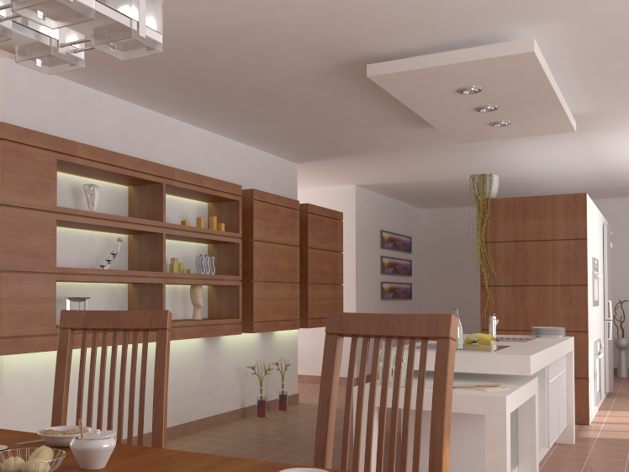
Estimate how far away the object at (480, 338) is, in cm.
473.2
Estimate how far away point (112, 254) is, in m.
4.764
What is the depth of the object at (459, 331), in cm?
422.0
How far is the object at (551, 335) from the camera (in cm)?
559.5
